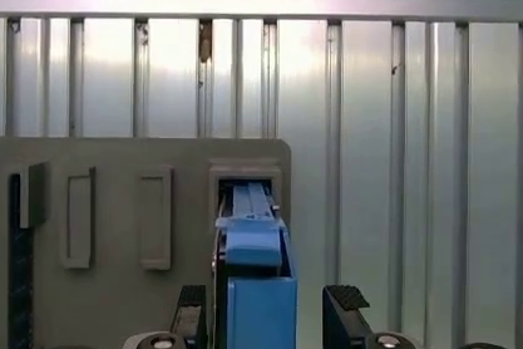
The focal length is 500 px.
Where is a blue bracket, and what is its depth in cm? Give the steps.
Location: (262, 285)
Opposite edges: (229, 278), (295, 272)
Apparent size = sqrt((295 - 229)^2 + (278 - 272)^2) = 66 px
Real size ≈ 2.1 cm
Depth = focal length * real size / apparent size = 500 * 2.1 / 66 = 15.9 cm
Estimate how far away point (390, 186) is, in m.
0.309
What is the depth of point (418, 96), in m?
0.309
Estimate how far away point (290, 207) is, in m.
0.305
